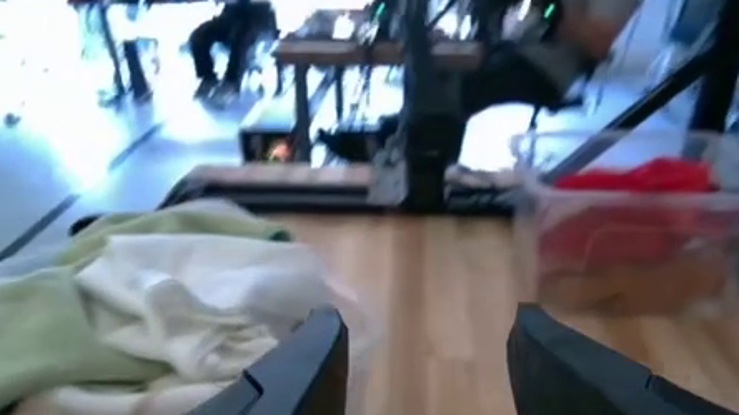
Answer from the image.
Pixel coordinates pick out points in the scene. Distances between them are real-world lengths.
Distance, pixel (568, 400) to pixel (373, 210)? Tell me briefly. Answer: Around 28.1 inches.
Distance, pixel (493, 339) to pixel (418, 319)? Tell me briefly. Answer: Around 3.2 inches.
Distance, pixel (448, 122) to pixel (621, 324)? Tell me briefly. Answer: Around 13.0 inches.
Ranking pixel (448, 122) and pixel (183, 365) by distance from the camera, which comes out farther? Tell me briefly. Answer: Pixel (448, 122) is further away.
